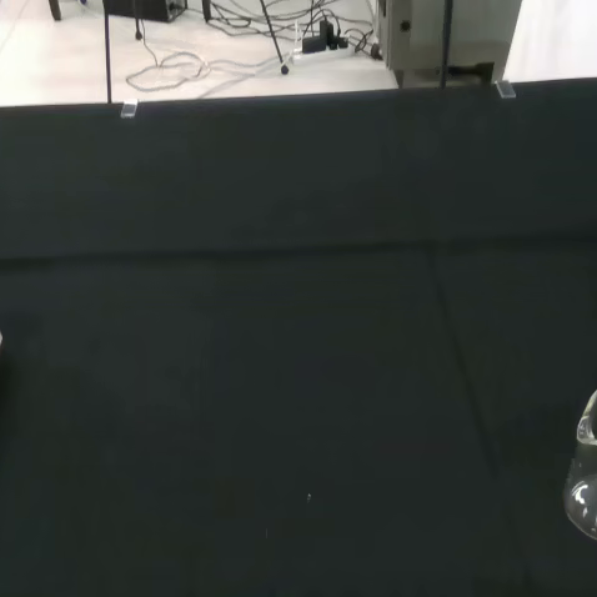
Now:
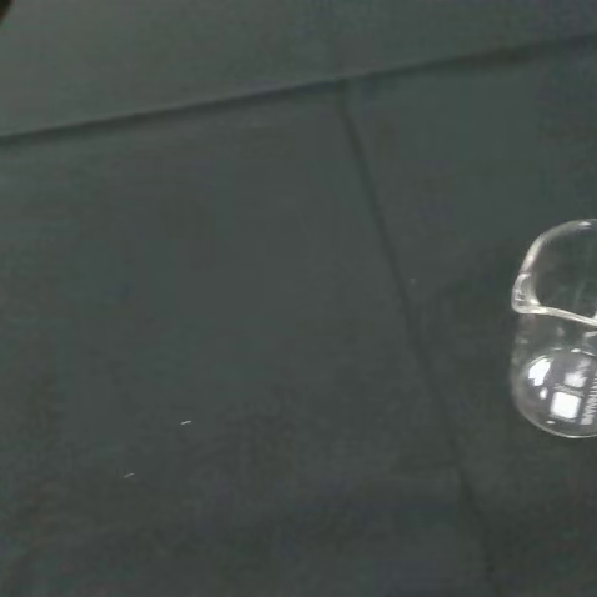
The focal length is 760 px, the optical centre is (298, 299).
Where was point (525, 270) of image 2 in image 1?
[586, 413]
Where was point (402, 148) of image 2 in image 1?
[476, 304]
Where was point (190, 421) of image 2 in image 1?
[315, 501]
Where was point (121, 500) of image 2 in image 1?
[264, 556]
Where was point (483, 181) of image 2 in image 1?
[541, 339]
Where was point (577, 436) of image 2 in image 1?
out of view
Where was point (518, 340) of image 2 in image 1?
[575, 464]
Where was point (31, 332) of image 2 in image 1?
[189, 420]
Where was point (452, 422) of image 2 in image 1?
[518, 524]
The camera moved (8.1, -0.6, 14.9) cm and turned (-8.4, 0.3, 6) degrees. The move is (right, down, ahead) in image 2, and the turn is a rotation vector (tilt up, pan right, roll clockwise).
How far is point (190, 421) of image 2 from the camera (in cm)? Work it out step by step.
In image 1: (315, 501)
Lens distortion: small
Without the rotation = (315, 501) rotated by (8.4, -0.3, -6) degrees = (325, 383)
Disparity in x = 325 - 190 = 135 px
Pixels from centre = 325 - 298 = 27 px
Depth = (focal length * move right - pixels from centre * move ahead) / disparity = (760 * 8.1 - 27 * 14.9) / 135 = (6156 - 402.3) / 135 = 5753.7 / 135 = 42.6 cm
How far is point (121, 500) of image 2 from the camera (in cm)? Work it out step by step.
In image 1: (264, 556)
Lens distortion: small
Without the rotation = (264, 556) rotated by (8.4, -0.3, -6) degrees = (282, 439)
Disparity in x = 282 - 121 = 161 px
Pixels from centre = 282 - 298 = -16 px
Depth = (focal length * move right - pixels from centre * move ahead) / disparity = (760 * 8.1 - (-16) * 14.9) / 161 = (6156 - (-238.4)) / 161 = 6394.4 / 161 = 39.7 cm
